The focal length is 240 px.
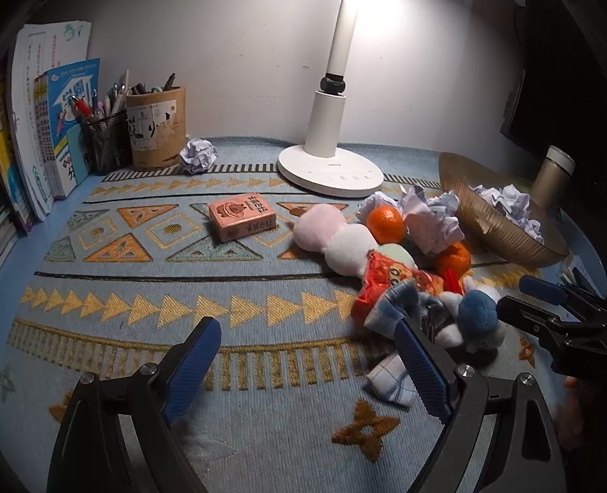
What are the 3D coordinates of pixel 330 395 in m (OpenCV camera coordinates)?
(0.016, 0.090, 0.126)

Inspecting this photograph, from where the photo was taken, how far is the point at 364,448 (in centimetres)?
10.1

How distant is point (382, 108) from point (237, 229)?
1.177 feet

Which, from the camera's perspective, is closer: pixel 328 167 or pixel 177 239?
pixel 177 239

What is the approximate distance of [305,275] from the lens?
19.7cm

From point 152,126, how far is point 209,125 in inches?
4.67

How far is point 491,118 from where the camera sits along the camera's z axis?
388 mm

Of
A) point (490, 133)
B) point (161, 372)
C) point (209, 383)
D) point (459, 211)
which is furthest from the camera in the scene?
point (490, 133)

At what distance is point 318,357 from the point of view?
0.145m

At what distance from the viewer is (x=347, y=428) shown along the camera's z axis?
0.362ft

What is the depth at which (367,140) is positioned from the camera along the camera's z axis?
0.422 metres

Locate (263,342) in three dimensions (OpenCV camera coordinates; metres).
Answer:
(-0.026, 0.062, 0.148)

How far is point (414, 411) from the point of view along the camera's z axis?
0.389 ft

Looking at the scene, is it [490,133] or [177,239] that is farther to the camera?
[490,133]

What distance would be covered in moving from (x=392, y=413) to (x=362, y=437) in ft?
0.085

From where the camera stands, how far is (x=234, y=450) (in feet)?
0.304

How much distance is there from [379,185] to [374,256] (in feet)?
0.599

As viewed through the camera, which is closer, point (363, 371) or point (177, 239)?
point (363, 371)

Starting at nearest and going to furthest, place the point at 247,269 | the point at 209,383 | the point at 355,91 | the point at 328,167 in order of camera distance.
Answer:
the point at 209,383
the point at 247,269
the point at 328,167
the point at 355,91

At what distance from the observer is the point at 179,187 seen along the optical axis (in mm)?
272

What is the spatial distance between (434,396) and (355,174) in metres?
0.302

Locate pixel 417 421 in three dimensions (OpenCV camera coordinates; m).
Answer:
(0.074, 0.113, 0.113)

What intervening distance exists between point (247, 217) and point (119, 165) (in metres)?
0.292
